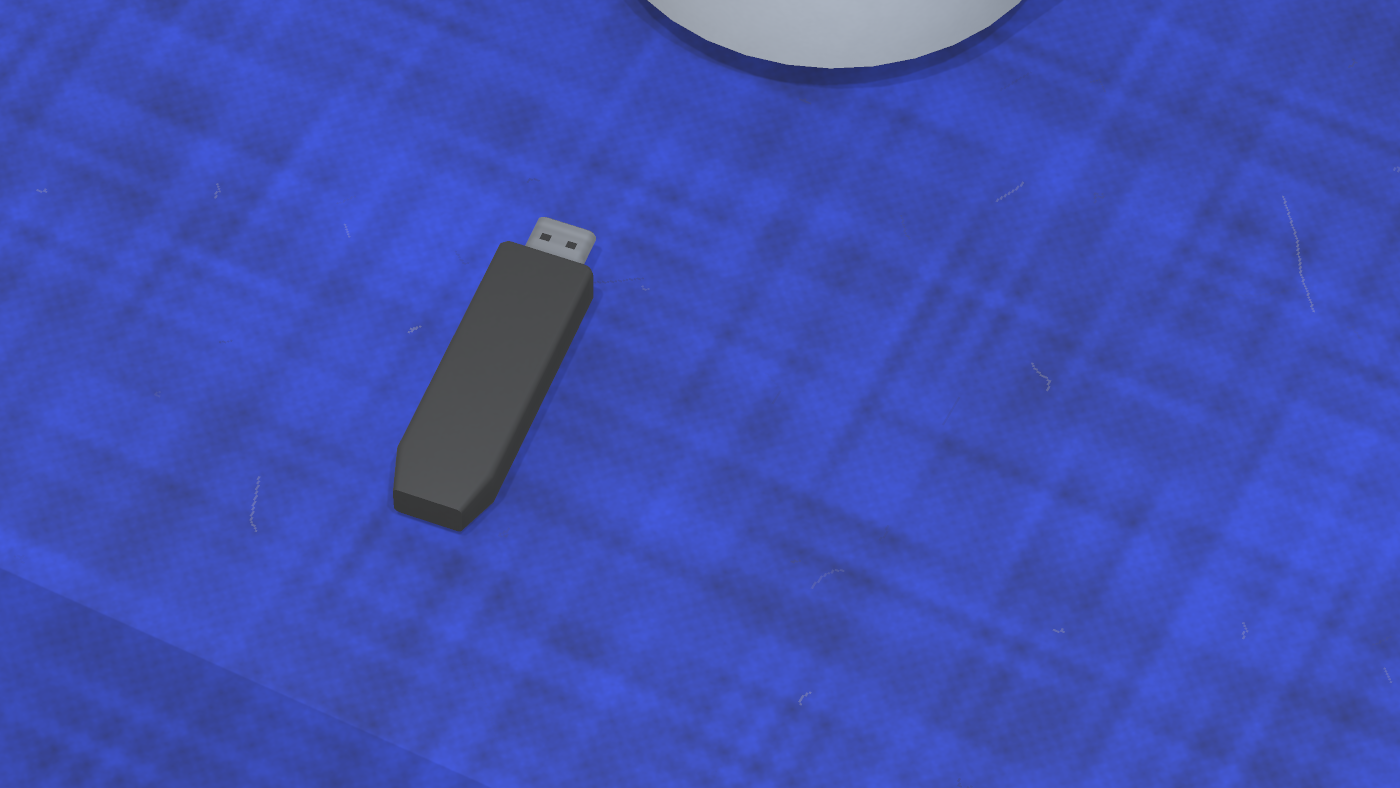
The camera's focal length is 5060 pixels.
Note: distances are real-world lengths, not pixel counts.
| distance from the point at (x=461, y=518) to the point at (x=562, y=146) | 6.5cm |
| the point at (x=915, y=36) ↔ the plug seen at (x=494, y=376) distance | 7.8cm |
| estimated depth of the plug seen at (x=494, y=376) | 65.5cm |
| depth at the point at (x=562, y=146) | 68.6cm |
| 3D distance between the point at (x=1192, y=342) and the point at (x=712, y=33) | 7.8cm |
